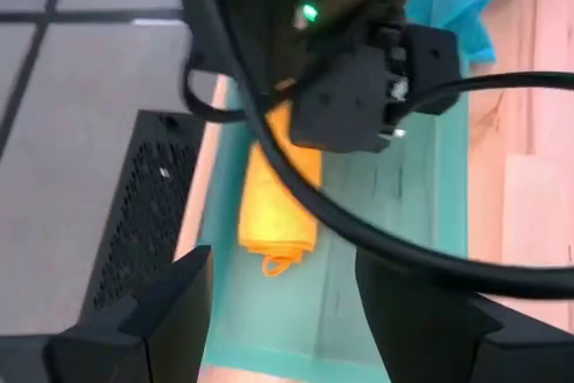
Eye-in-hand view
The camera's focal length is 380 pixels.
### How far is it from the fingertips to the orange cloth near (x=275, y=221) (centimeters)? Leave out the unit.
19.6

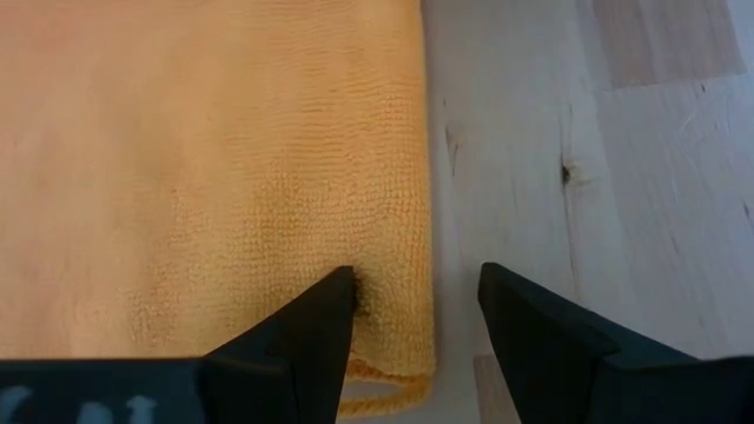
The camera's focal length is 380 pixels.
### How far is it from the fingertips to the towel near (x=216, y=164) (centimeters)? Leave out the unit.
7.5

